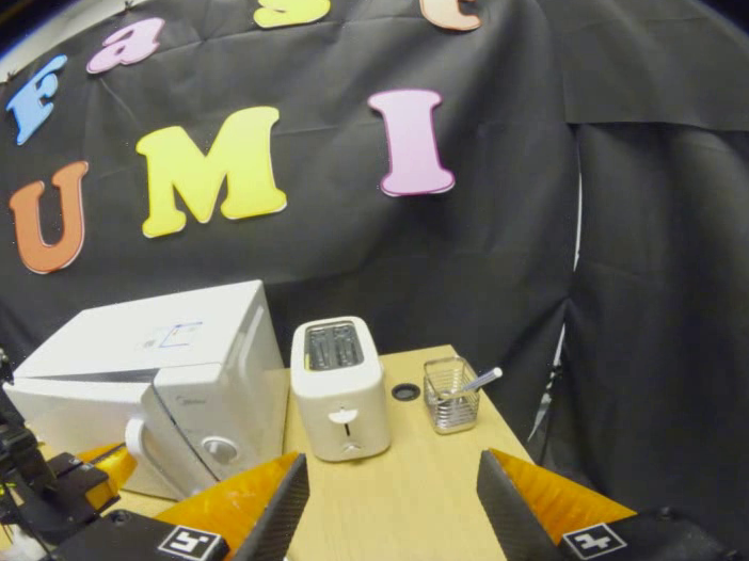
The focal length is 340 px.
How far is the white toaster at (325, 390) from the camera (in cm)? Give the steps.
True size ≈ 12.2 cm
Opposite edges: (293, 394), (383, 384)
Size in the image = √((383 − 293)² + (394 − 384)²) = 91 px
Depth = focal length × true size ÷ size in the image = 340 × 12.2 ÷ 91 = 45.6 cm
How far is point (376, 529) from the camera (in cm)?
37.7
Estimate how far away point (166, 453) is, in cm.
31.5
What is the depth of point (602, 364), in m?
0.812
